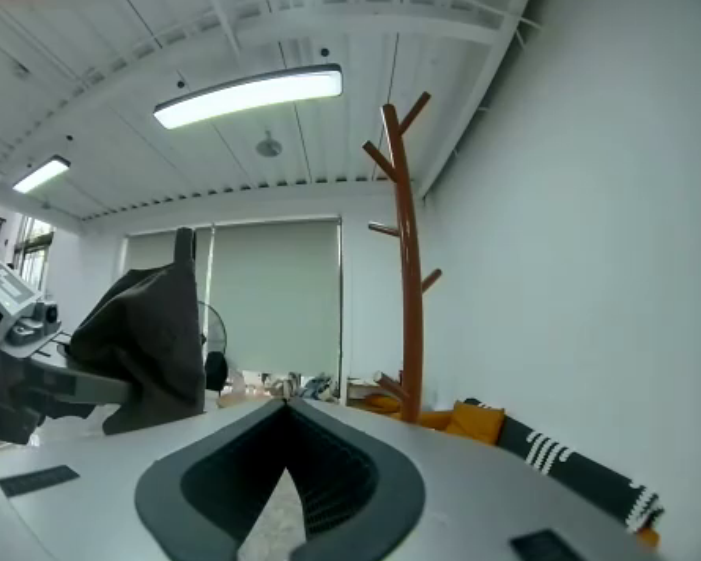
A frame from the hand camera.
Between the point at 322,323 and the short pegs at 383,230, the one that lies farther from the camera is the point at 322,323.
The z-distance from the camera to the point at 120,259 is 2.57 m.
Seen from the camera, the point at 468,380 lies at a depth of 1.91 m.
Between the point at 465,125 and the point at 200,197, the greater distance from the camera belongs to the point at 200,197.
